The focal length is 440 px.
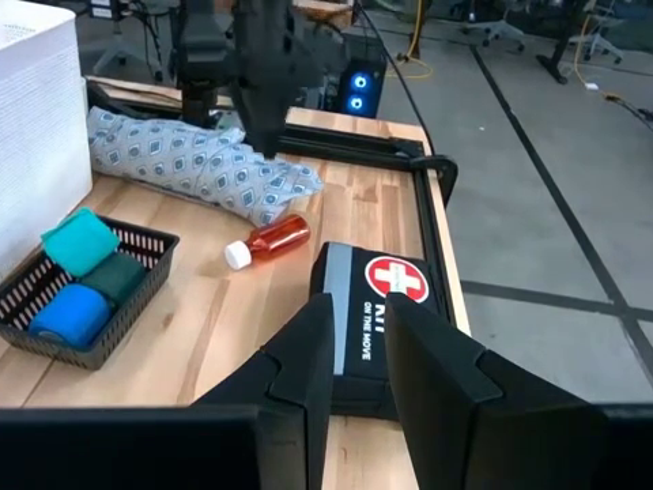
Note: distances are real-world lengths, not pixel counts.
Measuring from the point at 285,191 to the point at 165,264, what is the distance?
18.0cm

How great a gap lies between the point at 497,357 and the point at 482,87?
158.12 inches

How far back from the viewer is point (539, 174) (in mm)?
2623

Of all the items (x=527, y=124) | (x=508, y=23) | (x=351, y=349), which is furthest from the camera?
(x=508, y=23)

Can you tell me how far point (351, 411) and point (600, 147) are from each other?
10.942ft

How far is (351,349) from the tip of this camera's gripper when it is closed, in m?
0.269

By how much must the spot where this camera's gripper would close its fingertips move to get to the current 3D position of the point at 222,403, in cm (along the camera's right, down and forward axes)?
(-2.5, 0.3, -5.0)

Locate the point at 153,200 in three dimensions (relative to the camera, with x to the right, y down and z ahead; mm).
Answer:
(-232, -59, 592)

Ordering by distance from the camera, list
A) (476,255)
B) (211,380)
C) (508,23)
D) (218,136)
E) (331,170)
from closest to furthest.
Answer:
(211,380) < (218,136) < (331,170) < (476,255) < (508,23)

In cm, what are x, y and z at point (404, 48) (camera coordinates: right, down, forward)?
(73.4, -184.6, 414.1)

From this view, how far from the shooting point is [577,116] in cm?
341.4

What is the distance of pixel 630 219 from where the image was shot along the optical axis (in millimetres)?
2360

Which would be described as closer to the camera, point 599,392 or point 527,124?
point 599,392

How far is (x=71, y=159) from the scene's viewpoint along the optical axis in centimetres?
52.0

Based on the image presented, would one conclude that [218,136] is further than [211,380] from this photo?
Yes

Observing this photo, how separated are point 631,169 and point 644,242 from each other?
865 millimetres

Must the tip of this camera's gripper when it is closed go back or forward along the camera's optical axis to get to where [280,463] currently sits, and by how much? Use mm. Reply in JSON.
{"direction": "back", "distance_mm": 65}

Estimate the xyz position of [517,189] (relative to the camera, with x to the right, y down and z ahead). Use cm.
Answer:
(106.2, -30.7, 245.5)

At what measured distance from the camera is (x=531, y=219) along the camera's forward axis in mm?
2245

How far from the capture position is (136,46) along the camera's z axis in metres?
3.136

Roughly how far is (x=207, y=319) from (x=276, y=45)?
0.277 meters

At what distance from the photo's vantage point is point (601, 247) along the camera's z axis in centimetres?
214.0

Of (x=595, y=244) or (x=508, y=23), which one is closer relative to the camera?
(x=595, y=244)

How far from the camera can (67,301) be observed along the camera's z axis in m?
0.389

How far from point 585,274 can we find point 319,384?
2214 millimetres

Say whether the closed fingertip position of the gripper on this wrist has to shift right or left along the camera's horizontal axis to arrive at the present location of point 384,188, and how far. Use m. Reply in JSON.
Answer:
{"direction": "right", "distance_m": 0.079}

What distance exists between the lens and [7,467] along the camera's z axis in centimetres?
3.5
